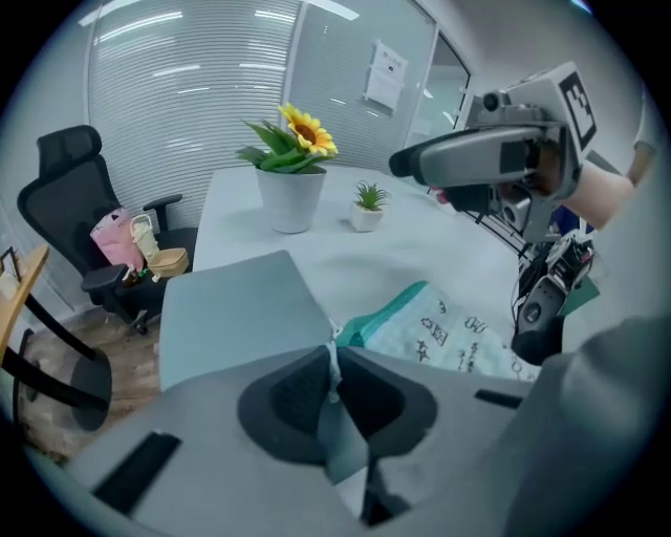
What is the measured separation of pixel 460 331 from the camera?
11.9 cm

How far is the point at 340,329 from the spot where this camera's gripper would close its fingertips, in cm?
2.4

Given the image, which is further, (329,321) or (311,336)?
(329,321)

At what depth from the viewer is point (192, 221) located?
0.758 meters

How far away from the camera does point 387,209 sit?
415 millimetres

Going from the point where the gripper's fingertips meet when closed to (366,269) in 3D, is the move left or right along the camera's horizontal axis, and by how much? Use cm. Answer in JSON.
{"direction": "right", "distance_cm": 3.6}

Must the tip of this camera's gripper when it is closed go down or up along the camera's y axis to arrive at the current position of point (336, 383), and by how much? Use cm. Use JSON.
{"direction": "down", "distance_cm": 2.8}

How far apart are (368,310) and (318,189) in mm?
175

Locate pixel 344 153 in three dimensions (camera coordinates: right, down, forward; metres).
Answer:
(0.069, -0.825, 0.997)

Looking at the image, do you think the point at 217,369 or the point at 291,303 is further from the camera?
the point at 291,303

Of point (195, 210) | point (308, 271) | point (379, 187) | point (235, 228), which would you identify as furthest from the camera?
point (195, 210)

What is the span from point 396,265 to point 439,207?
568mm

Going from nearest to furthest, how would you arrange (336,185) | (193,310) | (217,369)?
(217,369)
(193,310)
(336,185)

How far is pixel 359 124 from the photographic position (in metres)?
0.883

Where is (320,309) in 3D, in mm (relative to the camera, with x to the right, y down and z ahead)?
(-13, 39, 143)

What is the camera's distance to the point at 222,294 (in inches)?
5.18

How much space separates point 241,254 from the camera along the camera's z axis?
19.5cm

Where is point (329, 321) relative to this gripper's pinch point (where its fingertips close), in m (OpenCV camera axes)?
(-0.013, -0.002, 0.037)

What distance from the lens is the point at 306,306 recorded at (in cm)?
14.2

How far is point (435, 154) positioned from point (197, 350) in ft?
0.671

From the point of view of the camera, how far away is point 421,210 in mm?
490

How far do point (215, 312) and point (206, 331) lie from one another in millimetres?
20

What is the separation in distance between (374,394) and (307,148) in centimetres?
21.7

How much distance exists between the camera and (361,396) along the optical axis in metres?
0.073

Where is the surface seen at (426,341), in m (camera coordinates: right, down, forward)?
(0.071, 0.057, 0.107)

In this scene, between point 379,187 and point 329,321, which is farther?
point 379,187

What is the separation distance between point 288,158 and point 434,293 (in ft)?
0.729
